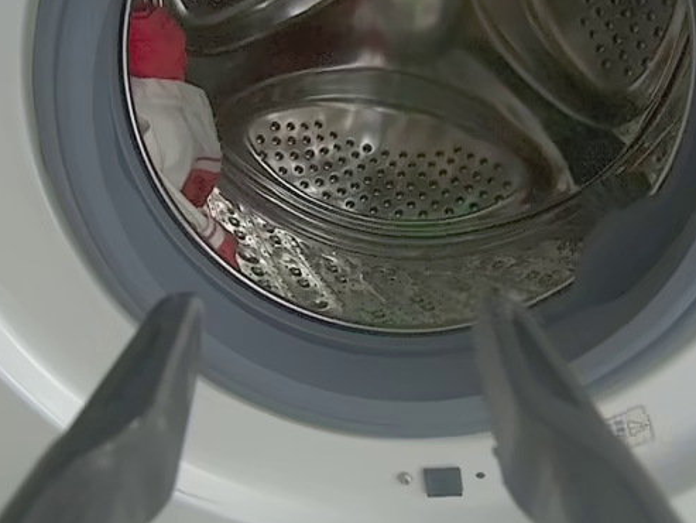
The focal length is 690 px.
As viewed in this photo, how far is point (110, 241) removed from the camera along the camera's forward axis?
36.4 centimetres

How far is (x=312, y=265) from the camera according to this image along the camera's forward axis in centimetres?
73.7

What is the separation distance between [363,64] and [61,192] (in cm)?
40.8

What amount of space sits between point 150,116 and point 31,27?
0.17m

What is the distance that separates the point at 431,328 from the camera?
0.44 meters

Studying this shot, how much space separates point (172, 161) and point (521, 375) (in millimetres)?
460

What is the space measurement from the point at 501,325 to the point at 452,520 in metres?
0.36

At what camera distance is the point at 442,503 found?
43.1 centimetres

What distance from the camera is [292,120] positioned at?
732 mm

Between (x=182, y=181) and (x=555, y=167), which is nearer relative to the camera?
(x=182, y=181)

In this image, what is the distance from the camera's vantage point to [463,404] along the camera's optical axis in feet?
1.28

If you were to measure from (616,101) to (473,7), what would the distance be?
0.547 feet

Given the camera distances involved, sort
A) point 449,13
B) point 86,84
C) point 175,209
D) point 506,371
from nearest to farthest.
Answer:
1. point 506,371
2. point 86,84
3. point 175,209
4. point 449,13

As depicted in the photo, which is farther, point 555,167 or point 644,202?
point 555,167

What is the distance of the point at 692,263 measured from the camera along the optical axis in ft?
1.08

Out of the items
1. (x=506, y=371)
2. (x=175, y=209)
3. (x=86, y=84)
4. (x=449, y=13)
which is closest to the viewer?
(x=506, y=371)

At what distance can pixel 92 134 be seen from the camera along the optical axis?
0.34m

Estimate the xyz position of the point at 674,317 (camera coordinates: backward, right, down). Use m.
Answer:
(-0.344, 0.162, 0.028)

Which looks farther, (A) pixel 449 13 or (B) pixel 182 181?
(A) pixel 449 13

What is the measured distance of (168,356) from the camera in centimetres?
9.5

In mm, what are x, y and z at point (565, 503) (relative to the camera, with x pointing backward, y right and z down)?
(-76, 24, 27)

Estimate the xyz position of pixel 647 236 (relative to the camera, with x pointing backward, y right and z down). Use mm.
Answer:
(-368, 158, -13)

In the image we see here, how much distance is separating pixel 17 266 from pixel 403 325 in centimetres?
22.7
